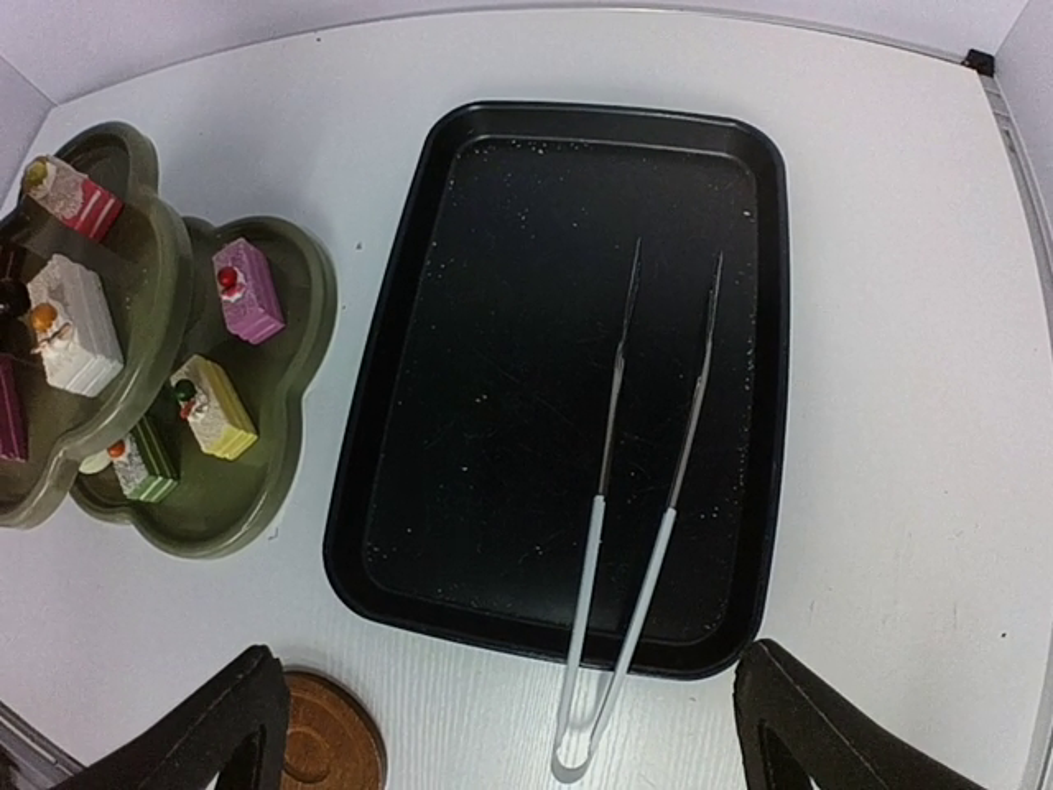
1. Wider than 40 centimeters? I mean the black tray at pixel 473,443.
No.
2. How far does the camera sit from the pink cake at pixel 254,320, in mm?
~338 millimeters.
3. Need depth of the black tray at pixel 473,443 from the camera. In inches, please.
~12.8 inches.
